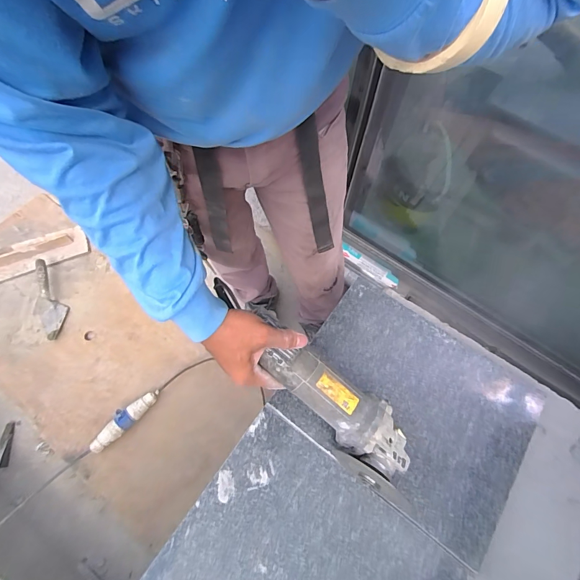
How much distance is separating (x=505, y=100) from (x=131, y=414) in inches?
51.69

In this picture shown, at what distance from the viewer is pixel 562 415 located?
55.1 cm

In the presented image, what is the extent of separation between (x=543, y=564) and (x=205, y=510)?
1.522ft

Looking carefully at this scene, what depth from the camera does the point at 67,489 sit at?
104.0 centimetres

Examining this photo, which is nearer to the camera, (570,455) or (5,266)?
(570,455)

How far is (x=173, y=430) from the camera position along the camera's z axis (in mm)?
1058

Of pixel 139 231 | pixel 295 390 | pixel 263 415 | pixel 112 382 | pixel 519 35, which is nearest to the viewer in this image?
pixel 519 35

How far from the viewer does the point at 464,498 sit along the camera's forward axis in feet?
1.576

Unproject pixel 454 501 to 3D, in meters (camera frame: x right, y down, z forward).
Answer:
(0.219, 0.278, 0.478)

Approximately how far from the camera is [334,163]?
526 mm

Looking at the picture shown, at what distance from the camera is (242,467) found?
19.22 inches

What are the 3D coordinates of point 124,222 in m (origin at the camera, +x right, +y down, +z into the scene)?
(-0.151, -0.064, 0.322)

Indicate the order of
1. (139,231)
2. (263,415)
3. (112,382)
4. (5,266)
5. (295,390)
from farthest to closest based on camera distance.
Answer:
(5,266), (112,382), (263,415), (295,390), (139,231)

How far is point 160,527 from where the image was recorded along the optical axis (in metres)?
0.981

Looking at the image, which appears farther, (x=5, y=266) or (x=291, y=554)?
(x=5, y=266)

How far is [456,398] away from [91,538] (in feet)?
3.460

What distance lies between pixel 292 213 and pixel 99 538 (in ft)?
3.459

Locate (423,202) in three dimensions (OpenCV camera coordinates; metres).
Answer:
(0.332, -0.220, 0.850)

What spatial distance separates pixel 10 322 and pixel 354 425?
1.259 metres

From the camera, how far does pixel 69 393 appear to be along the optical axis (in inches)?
43.81

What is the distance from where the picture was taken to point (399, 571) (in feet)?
1.481

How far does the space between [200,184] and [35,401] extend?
101.7cm
